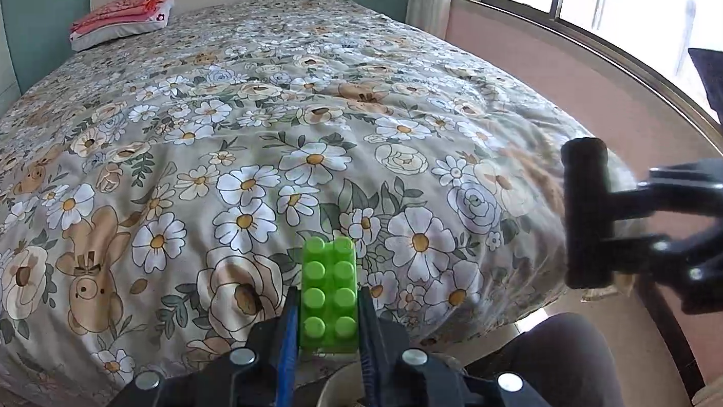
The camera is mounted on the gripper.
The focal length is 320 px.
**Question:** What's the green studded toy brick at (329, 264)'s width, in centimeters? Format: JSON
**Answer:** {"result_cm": 2.0}

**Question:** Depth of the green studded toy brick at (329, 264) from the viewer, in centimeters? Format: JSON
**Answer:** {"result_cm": 12.0}

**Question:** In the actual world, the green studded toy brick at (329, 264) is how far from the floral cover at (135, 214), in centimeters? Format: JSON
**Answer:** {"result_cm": 30.3}

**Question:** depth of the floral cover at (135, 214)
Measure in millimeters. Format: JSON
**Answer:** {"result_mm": 317}

